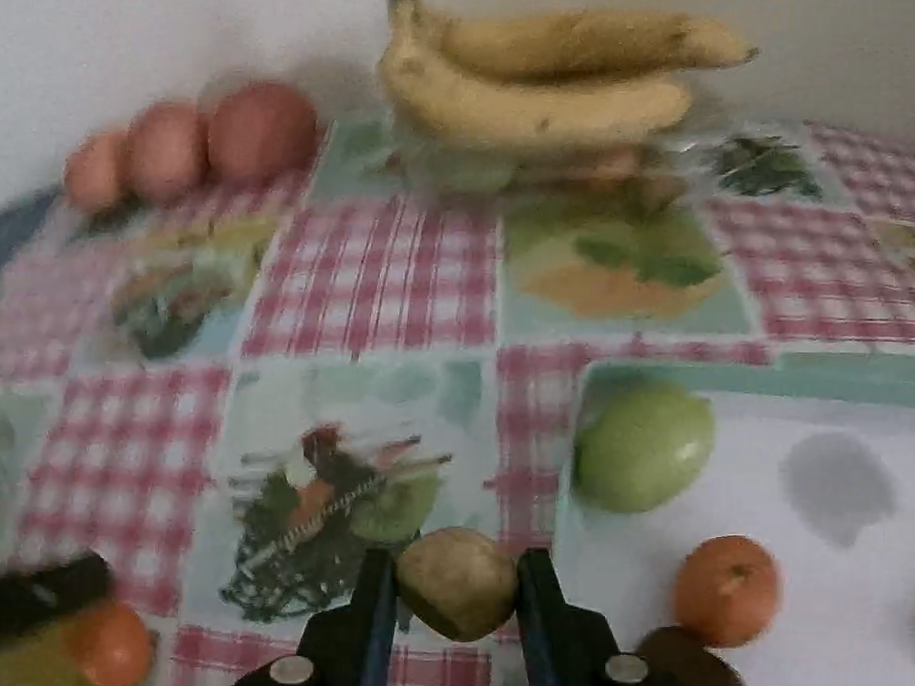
Is it untrue that the green apple is not left of the brownish kiwi?

No.

Counting the brownish kiwi and the green apple, how many lie further left in the image than the green apple: none or one?

One.

If you crop this photo a little at a time from the bottom edge, which of the brownish kiwi or the green apple gets cut off first?

The brownish kiwi.

If someone wrongly assumed the green apple and the brownish kiwi were equally far from the camera, would they underestimate or overestimate how big the brownish kiwi is compared with the green apple?

Overestimate.

Towing the brownish kiwi and the green apple away from the lens together, is the brownish kiwi the trailing one?

Yes.

Looking from the bottom of the picture upward, is the green apple seen earlier than the brownish kiwi?

No.

